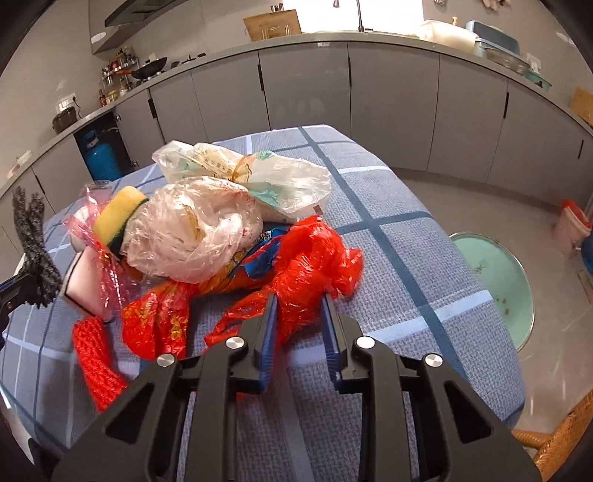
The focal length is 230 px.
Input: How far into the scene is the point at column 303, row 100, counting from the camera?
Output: 95.5cm.
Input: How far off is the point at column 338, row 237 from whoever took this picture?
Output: 13.3cm.
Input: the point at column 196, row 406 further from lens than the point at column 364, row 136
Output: No.
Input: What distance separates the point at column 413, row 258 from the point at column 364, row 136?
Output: 103.9cm.
